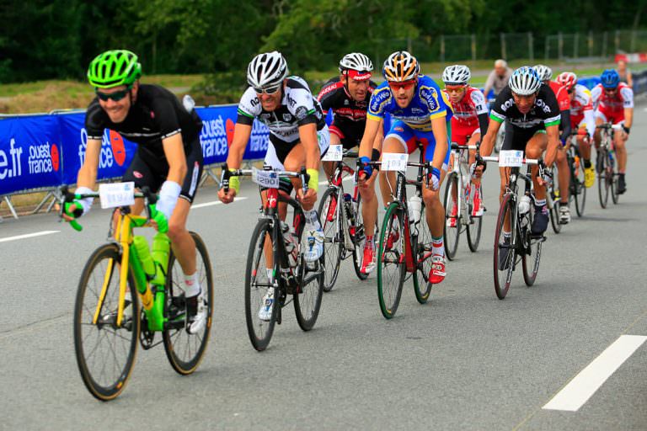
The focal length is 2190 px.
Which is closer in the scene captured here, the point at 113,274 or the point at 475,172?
the point at 113,274

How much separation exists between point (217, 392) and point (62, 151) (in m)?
17.6

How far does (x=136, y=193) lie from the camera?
453 inches

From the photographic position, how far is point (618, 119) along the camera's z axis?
104 ft

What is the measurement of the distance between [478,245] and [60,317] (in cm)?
853

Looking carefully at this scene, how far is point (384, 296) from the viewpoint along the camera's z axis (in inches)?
629

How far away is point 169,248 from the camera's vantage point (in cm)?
1250

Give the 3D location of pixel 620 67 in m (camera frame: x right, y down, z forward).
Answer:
(6.07, -3.02, 44.69)

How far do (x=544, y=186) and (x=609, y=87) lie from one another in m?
10.9

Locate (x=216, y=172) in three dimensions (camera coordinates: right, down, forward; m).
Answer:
(-1.98, -0.80, 40.22)

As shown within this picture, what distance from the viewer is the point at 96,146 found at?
1230 cm

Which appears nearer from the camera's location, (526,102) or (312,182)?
(312,182)

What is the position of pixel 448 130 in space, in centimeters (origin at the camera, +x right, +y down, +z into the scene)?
(103, -70, 1808)

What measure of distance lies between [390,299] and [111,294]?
513cm

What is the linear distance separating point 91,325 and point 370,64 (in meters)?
8.54

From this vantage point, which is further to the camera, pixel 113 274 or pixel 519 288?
pixel 519 288

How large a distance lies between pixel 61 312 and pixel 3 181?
1092cm

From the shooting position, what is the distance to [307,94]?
49.9 ft

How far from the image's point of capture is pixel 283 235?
47.1 feet

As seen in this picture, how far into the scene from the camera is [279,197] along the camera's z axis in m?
14.2

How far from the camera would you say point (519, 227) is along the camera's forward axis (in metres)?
18.4

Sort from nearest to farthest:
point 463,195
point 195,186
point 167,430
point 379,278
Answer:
point 167,430 → point 195,186 → point 379,278 → point 463,195

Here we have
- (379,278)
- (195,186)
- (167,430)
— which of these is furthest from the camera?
(379,278)
